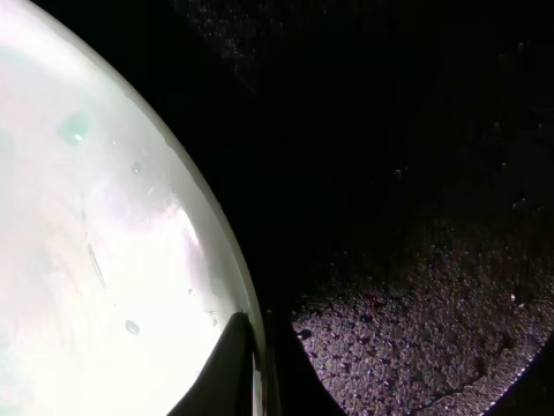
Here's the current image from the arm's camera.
What is the distance between the camera and point (502, 177)?
=> 8.8cm from the camera.
Is point (374, 265) in front of point (244, 370), as seen from the camera? Answer yes or no.
=> no
please estimate depth for the wet black tray floor at pixel (442, 208)
=> Roughly 9.2cm from the viewpoint.
